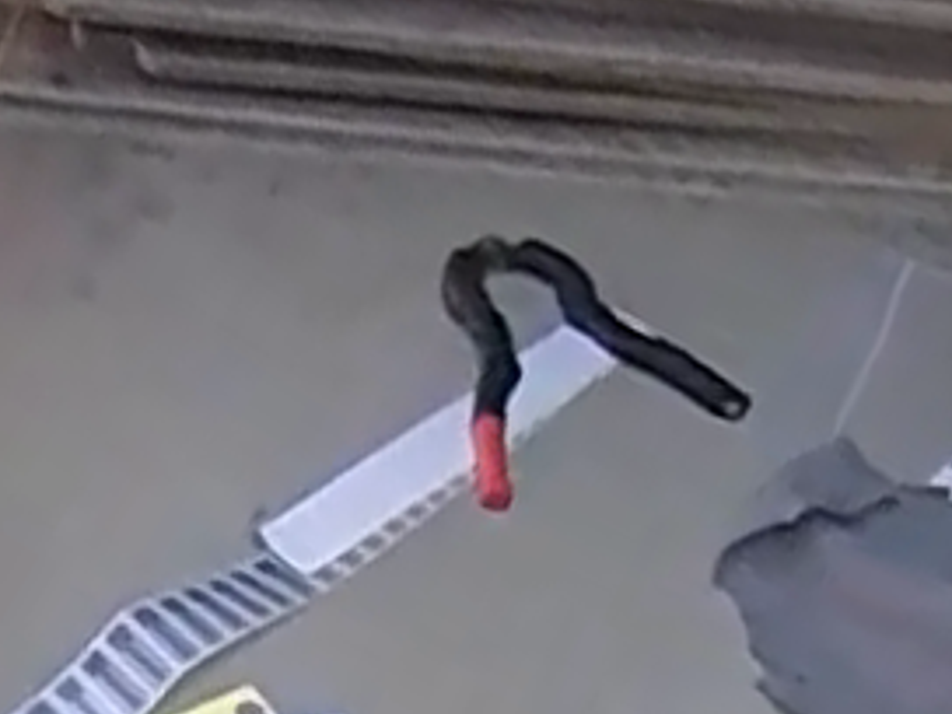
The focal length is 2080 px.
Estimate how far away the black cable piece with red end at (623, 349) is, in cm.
82.7
